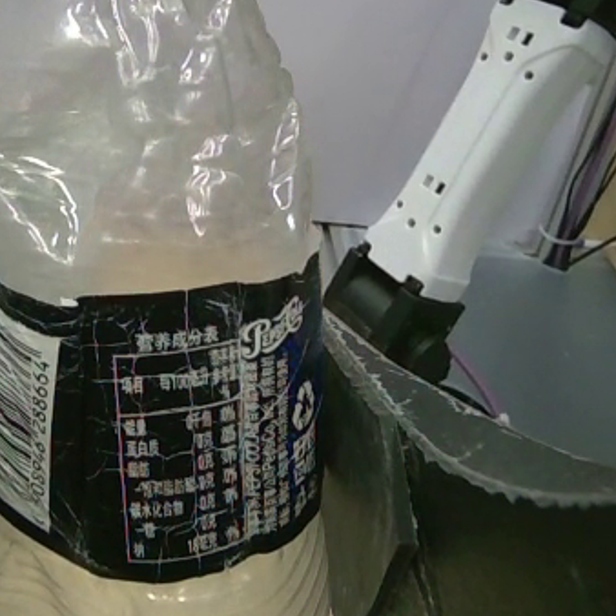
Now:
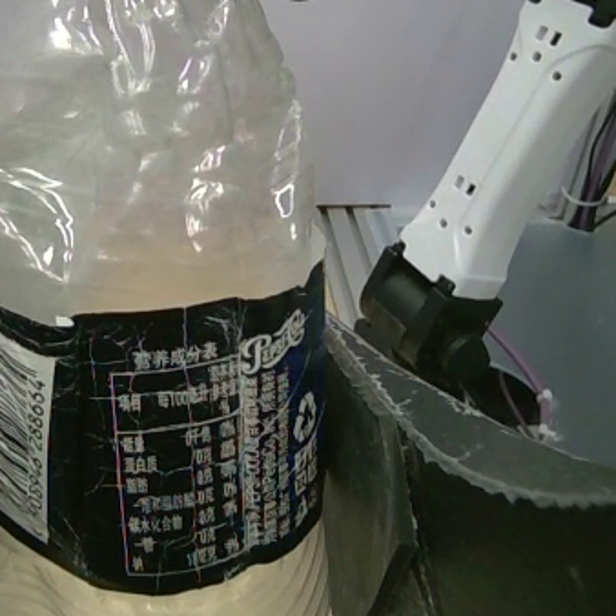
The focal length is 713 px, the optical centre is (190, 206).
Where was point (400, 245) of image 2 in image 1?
[365, 246]
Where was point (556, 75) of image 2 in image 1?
[528, 74]
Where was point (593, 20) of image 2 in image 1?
[565, 21]
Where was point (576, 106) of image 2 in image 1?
[547, 107]
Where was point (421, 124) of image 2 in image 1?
[404, 146]
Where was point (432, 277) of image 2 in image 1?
[400, 278]
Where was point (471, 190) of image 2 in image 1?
[440, 189]
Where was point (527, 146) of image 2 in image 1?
[498, 147]
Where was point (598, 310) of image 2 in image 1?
[564, 344]
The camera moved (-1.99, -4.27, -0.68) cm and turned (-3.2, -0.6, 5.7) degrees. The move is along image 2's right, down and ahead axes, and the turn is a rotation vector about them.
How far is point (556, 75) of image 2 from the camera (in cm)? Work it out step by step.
Same point in image 1: (528, 74)
Lens distortion: small
Without the rotation = (528, 74) rotated by (3.2, 0.6, -5.7) degrees = (525, -2)
Shift in y = -2 - 75 = -77 px
Pixels from centre = -2 - 206 = -208 px
Depth = (focal length * move down - pixels from centre * move ahead) / shift = (713 * (-4.27) - (-208) * (-0.68)) / (-77) = (-3044.51 - 141.44) / (-77) = -3185.95 / (-77) = 41.4 cm
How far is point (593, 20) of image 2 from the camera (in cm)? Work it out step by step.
Same point in image 1: (565, 21)
Lens distortion: small
Without the rotation = (565, 21) rotated by (3.2, 0.6, -5.7) degrees = (559, -61)
Shift in y = -61 - 20 = -81 px
Pixels from centre = -61 - 206 = -267 px
Depth = (focal length * move down - pixels from centre * move ahead) / shift = (713 * (-4.27) - (-267) * (-0.68)) / (-81) = (-3044.51 - 181.56) / (-81) = -3226.07 / (-81) = 39.8 cm
